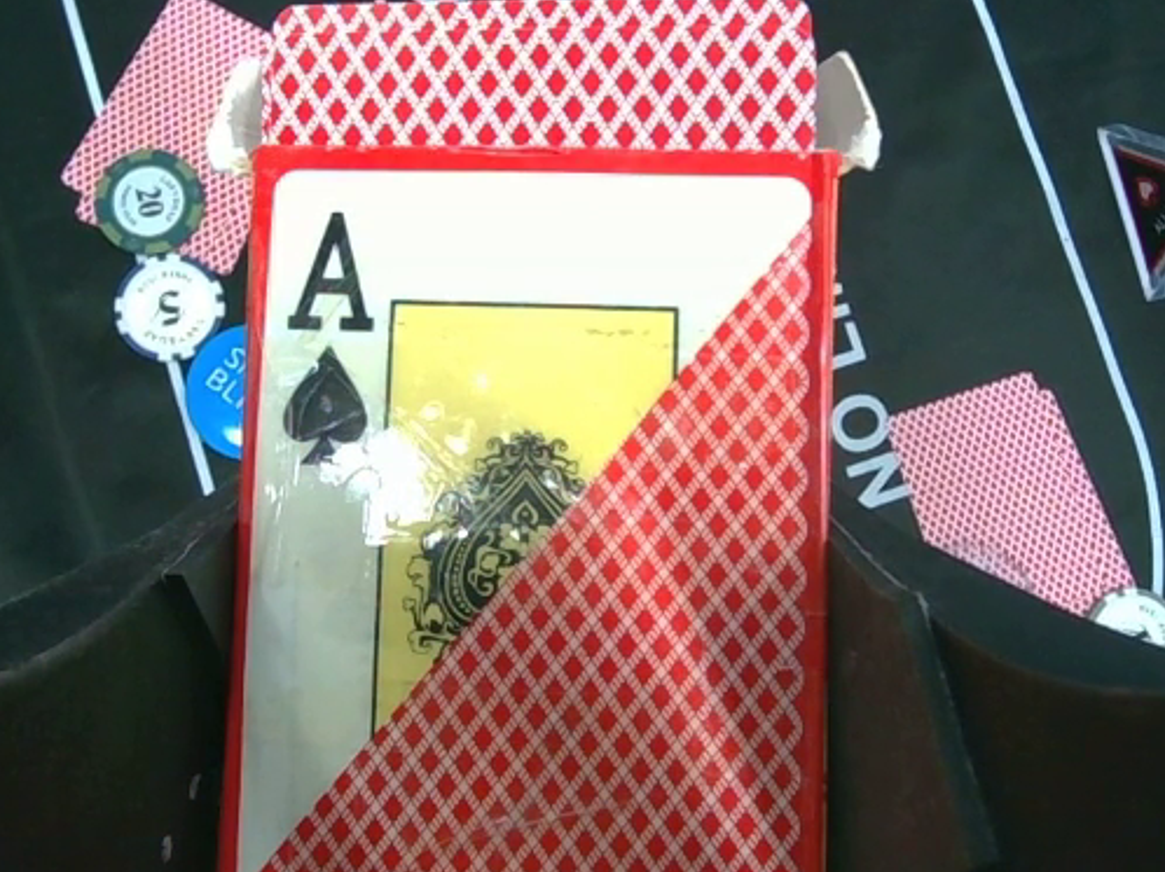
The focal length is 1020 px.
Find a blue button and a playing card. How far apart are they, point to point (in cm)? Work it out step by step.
Blue button: pixel (216, 384), depth ~ 37.0 cm
Playing card: pixel (1007, 501), depth ~ 38.7 cm
Gap in the image plane ~ 30.0 cm
Depth gap = 38.7 - 37.0 = 1.7 cm
Distance = sqrt(gap in the image plane**2 + depth gap**2) = sqrt(30.0**2 + 1.7**2) = 30.0 cm
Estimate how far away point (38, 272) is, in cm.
37.4
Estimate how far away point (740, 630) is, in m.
0.105
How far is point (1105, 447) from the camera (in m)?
0.391
